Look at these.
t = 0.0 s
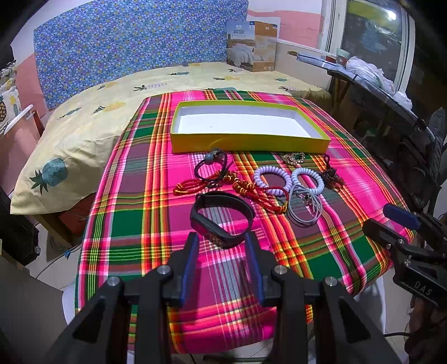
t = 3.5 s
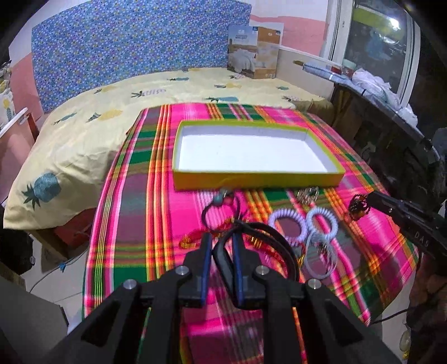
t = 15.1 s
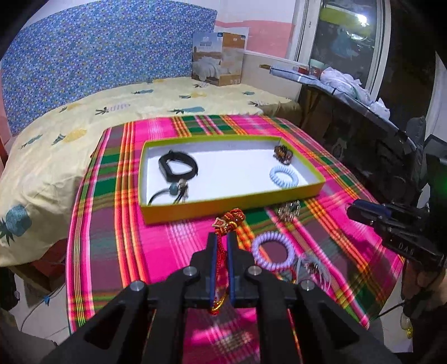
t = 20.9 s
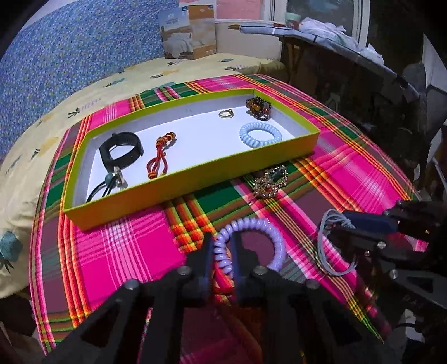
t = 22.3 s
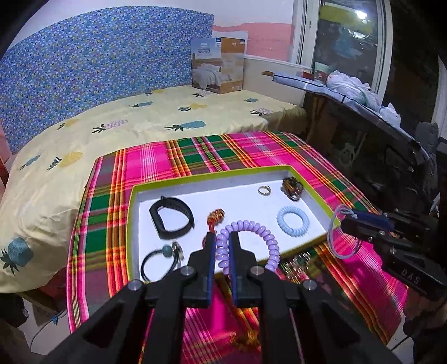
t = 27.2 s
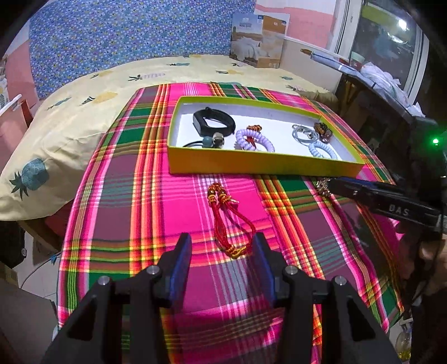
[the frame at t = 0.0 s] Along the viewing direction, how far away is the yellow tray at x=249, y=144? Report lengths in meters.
It's 0.251 meters away.
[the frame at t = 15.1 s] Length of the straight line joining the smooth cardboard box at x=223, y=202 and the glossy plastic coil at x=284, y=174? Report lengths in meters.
roughly 0.152 meters
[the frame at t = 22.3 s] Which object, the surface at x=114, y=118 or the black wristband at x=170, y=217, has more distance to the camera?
The surface at x=114, y=118 is deeper.
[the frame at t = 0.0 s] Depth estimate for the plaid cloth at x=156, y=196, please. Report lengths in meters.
Roughly 0.195 meters.
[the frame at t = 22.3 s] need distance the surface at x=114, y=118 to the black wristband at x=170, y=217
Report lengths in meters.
Best guess: 0.878 meters.
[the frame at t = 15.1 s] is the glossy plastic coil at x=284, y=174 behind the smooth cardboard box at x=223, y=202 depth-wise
yes
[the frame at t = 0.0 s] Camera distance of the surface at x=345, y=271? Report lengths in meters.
0.137 meters, roughly.
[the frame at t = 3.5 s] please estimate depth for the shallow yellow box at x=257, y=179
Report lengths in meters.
0.221 meters, roughly.
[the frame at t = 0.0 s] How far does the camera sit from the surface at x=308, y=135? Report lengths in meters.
That's 0.323 meters.
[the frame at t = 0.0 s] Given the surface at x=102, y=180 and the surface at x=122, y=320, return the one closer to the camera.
The surface at x=122, y=320 is closest.
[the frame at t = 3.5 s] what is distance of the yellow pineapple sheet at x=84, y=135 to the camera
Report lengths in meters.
That's 0.433 meters.
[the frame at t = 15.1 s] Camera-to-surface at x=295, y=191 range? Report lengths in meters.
0.227 meters or so.
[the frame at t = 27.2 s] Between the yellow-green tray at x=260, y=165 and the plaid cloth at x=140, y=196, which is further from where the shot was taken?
The yellow-green tray is the farther one.
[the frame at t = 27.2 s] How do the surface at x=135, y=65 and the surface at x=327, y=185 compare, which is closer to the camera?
That would be the surface at x=327, y=185.
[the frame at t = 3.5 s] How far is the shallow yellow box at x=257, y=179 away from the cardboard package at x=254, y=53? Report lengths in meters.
Roughly 1.421 meters in a straight line.
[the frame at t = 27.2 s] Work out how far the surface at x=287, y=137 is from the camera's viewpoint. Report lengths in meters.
Roughly 0.251 meters.
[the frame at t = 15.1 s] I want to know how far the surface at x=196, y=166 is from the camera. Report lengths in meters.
Around 0.255 meters.
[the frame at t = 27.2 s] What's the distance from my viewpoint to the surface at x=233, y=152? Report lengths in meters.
About 0.157 meters.
